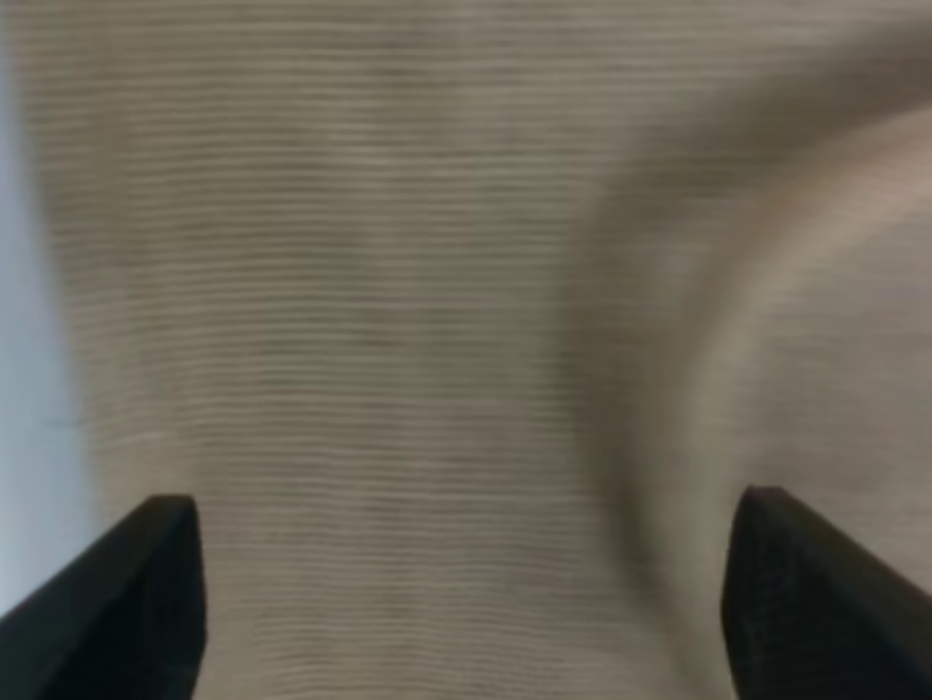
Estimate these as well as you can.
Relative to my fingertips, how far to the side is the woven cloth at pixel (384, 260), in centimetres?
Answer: 1.2cm left
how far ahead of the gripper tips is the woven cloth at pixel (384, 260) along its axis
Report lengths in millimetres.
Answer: 52mm
